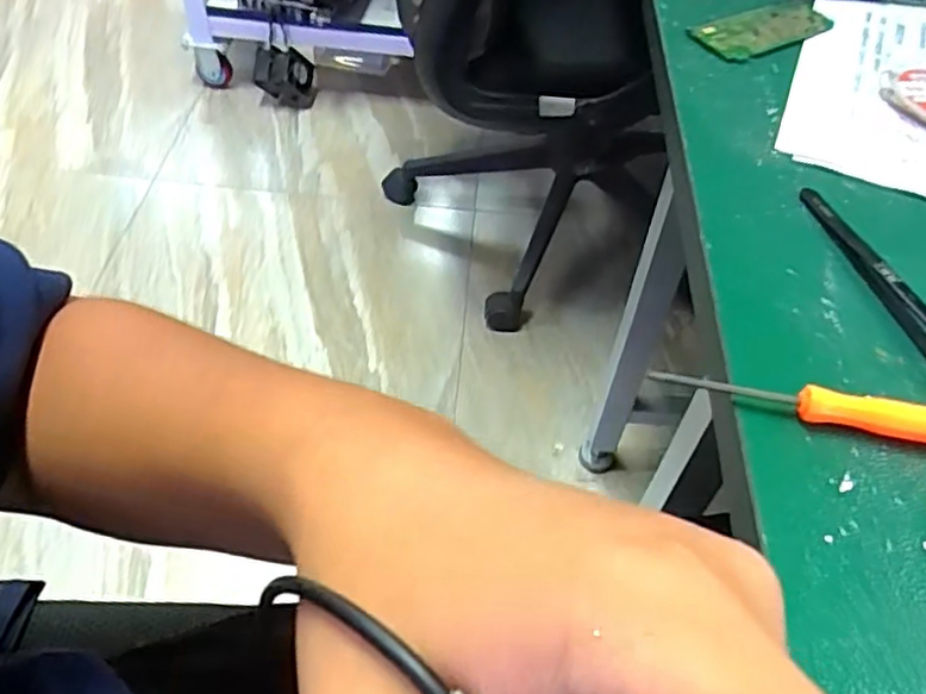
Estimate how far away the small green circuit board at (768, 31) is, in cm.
40.1
